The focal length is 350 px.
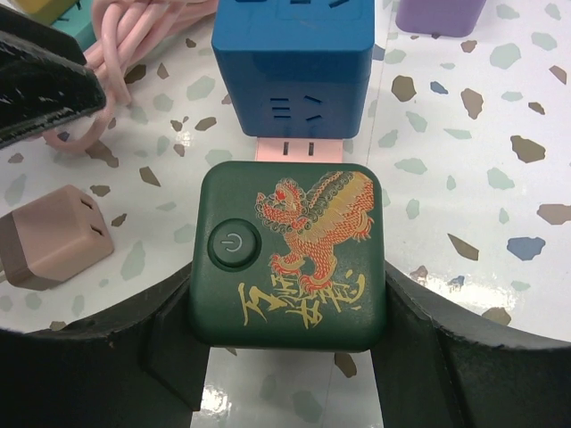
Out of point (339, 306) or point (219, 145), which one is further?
point (219, 145)

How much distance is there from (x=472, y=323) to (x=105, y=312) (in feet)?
0.281

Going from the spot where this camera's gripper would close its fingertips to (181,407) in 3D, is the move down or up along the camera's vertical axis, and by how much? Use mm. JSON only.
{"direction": "down", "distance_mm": 36}

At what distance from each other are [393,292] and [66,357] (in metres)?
0.079

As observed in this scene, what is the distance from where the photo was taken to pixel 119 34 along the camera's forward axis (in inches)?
7.88

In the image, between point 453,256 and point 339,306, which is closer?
point 339,306

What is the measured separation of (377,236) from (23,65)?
0.361 ft

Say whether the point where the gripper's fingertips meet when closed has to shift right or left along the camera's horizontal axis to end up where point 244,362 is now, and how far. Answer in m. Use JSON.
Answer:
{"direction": "left", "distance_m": 0.022}

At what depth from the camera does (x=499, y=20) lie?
0.222m

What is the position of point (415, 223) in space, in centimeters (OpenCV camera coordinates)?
(6.6, 0.2, 18.8)

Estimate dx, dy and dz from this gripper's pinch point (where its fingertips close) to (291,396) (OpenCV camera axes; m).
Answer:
(0.001, 0.068, 0.019)

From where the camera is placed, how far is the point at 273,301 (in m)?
0.093

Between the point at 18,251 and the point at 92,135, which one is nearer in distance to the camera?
the point at 18,251

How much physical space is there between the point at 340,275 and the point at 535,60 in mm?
211

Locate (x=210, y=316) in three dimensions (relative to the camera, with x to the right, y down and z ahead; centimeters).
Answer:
(-2.2, 2.6, 9.4)

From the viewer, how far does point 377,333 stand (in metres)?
0.094

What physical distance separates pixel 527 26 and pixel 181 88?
0.224 metres

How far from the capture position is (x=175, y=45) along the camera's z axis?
239mm

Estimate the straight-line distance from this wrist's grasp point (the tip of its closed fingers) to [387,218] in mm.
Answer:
69

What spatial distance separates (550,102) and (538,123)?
1.6 centimetres

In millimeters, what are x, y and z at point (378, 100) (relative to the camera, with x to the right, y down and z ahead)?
(52, -72, 212)

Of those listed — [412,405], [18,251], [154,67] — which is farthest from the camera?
[154,67]

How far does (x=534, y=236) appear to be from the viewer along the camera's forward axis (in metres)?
0.180

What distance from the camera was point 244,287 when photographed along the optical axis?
9.4 cm

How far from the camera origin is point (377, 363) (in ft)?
0.387

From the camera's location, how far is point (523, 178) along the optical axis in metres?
0.190

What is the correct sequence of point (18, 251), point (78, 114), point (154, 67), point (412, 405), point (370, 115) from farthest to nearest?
1. point (154, 67)
2. point (370, 115)
3. point (18, 251)
4. point (78, 114)
5. point (412, 405)
